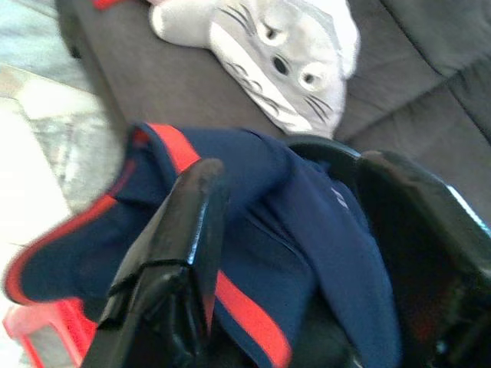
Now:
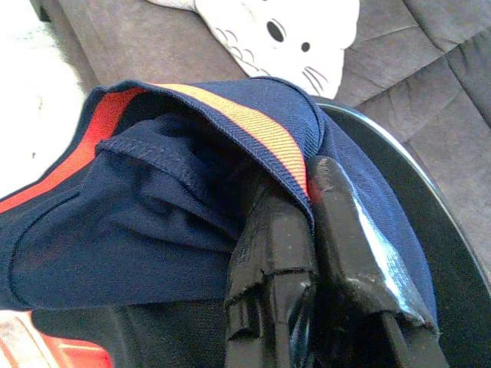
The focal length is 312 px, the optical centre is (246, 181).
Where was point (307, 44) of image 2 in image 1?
[310, 76]
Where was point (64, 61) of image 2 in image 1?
[92, 93]
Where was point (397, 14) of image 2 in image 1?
[398, 44]
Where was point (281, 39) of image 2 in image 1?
[286, 72]
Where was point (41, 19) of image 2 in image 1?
[71, 56]
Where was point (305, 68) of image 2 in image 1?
[309, 97]
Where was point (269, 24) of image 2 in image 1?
[275, 59]
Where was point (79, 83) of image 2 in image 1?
[104, 112]
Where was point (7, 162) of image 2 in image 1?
[40, 185]
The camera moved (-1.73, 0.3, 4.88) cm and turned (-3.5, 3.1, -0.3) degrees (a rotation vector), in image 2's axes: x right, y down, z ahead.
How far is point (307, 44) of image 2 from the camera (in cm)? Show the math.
In image 1: (310, 76)
Lens distortion: small
With the camera's turn undone = (310, 76) rotated by (3.5, -3.1, 0.3) degrees = (294, 56)
Parallax in x = 294 - 307 = -13 px
Pixels from centre = 294 - 246 = 48 px
Depth = (focal length * move right - pixels from centre * move ahead) / parallax = (312 * (-1.73) - 48 * 4.88) / (-13) = (-539.76 - 234.24) / (-13) = -774 / (-13) = 59.5 cm
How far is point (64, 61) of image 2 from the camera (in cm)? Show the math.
In image 1: (92, 93)
Lens distortion: small
With the camera's turn undone = (92, 93) rotated by (3.5, -3.1, 0.3) degrees = (68, 68)
Parallax in y = 68 - 61 = 7 px, too small to triangulate
Depth by eye ~ 96.0 cm
